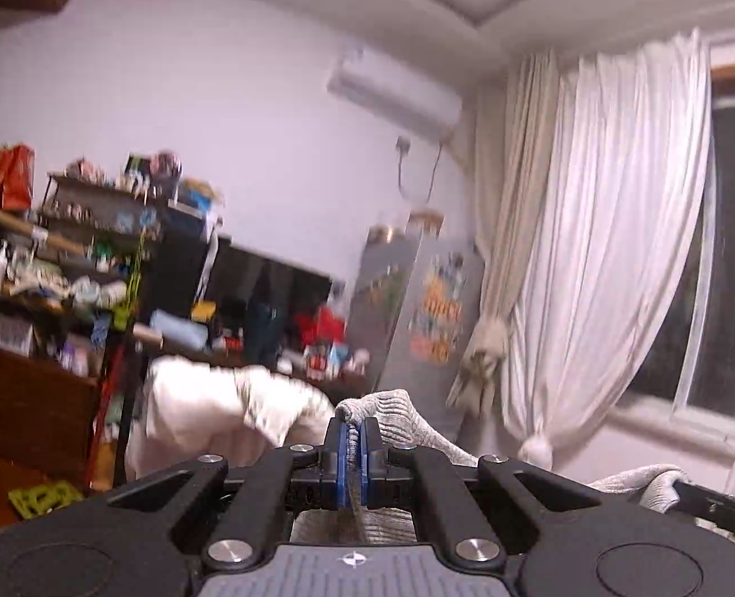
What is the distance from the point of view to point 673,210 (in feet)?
3.975

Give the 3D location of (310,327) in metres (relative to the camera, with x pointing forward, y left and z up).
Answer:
(1.900, 0.261, -0.130)

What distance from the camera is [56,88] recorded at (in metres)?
1.496

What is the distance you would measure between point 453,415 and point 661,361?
97.5 cm

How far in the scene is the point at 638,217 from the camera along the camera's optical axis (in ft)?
4.416

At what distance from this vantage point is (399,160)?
236.9 cm

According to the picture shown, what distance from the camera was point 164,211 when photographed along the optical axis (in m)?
1.539

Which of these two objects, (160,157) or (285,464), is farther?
(160,157)

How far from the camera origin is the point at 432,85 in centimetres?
228.8

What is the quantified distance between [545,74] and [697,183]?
1.039 m

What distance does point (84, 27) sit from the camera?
152.3 cm

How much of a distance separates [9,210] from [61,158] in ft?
1.215

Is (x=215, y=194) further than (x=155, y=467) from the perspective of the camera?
Yes

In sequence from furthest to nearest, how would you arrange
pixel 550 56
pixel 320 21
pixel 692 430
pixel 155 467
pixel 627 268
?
pixel 320 21 → pixel 550 56 → pixel 627 268 → pixel 692 430 → pixel 155 467

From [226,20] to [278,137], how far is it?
2.665 feet

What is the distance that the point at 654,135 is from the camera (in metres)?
1.327

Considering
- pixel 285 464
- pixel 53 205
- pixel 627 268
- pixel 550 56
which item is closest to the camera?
pixel 285 464

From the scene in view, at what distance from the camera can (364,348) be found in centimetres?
191.4

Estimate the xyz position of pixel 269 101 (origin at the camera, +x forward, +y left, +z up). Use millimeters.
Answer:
(2017, 508, 1054)

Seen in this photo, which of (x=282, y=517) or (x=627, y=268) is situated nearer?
(x=282, y=517)

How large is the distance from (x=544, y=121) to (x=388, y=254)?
1.031 m

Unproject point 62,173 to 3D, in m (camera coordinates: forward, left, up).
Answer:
(1.475, 1.369, 0.598)

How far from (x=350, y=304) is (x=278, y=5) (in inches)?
72.68
